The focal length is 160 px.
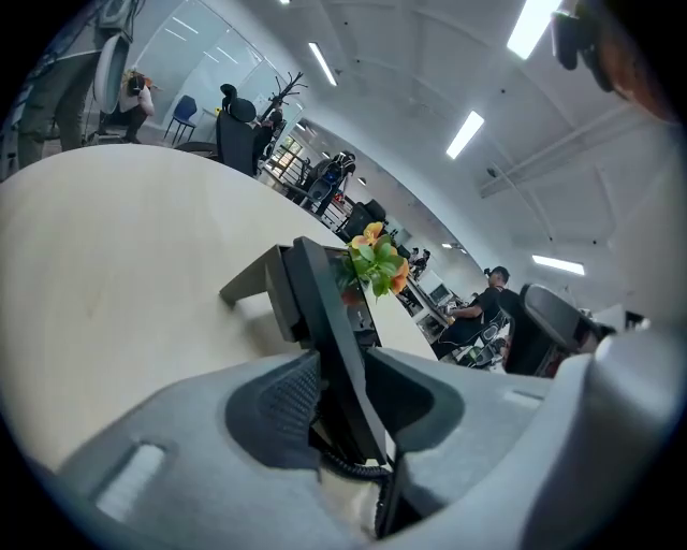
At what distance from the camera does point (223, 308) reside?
13.8 cm

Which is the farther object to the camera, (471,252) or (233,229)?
(471,252)

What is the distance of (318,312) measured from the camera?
3.72 inches

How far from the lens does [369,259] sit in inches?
8.52

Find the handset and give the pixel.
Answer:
(334, 345)

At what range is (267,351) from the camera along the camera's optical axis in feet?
0.47

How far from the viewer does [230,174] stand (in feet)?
1.23

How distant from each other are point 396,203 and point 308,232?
17.361 feet

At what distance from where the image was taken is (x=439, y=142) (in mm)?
2948

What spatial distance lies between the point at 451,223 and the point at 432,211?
1.936 ft

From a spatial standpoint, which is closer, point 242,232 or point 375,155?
point 242,232

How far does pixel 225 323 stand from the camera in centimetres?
12.9

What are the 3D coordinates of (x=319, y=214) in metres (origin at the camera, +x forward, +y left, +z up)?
(3.048, 0.477, 1.145)

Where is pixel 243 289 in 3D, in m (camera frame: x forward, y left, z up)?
(0.127, 0.087, -0.014)

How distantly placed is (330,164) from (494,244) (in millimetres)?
4373

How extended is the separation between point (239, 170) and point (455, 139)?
2.90 m

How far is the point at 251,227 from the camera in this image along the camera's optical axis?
284 millimetres
